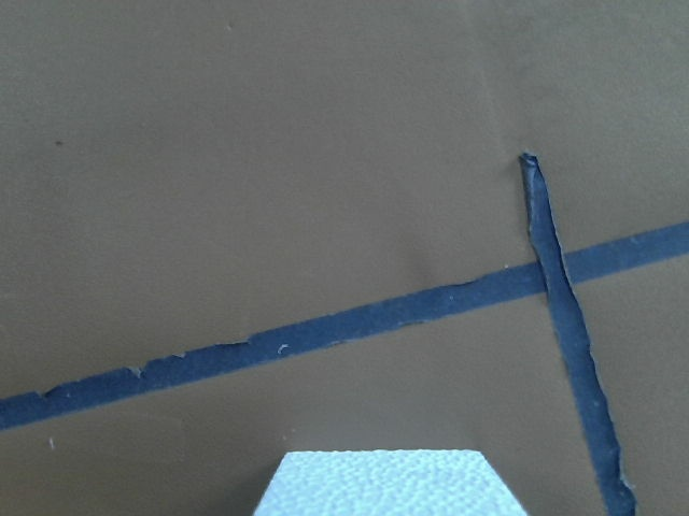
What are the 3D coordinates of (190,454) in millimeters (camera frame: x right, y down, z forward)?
(-48, 60, 156)

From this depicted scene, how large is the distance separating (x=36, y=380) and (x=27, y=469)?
1.11 inches

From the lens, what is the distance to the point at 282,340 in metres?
0.157

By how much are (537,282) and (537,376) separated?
29 mm

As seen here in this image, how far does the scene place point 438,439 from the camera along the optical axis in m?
0.153

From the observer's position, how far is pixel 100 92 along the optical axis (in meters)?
0.164

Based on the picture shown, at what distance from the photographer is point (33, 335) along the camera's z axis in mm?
160

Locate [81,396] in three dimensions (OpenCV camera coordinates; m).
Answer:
(-0.083, 0.043, 0.158)

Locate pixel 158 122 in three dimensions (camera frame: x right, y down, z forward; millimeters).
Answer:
(-60, -45, 163)

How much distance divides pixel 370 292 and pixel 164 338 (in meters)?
0.067

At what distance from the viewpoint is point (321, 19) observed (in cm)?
16.2

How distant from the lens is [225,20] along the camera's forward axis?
0.537ft

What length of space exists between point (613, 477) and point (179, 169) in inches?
6.47

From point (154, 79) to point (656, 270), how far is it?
0.170 meters

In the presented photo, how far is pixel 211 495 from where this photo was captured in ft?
0.507

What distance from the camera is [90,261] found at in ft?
0.527

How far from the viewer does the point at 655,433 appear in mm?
150

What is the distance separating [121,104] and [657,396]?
7.54 inches
